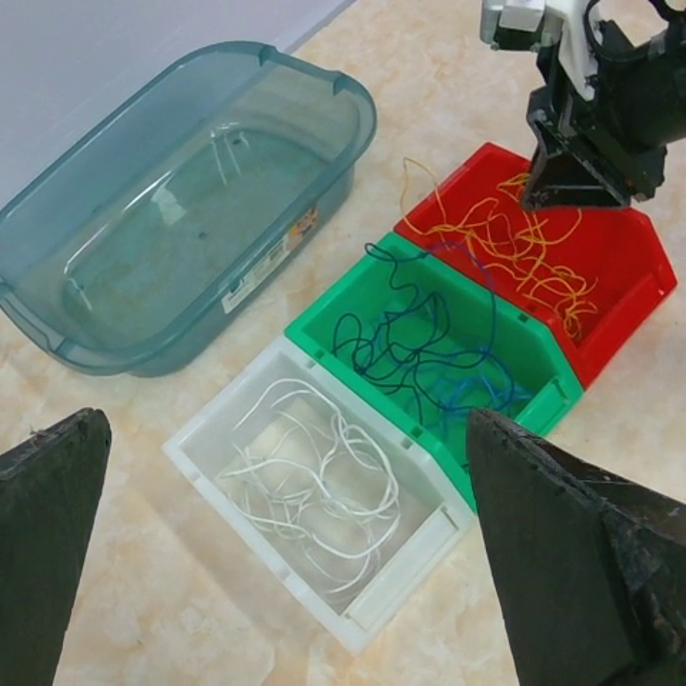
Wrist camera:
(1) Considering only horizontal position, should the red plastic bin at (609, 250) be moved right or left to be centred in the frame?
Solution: left
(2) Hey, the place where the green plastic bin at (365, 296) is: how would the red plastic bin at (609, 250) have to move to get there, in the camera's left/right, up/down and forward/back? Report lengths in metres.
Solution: left: 0.190 / down: 0.036 / forward: 0.003
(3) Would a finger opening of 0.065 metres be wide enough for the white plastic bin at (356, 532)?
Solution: No
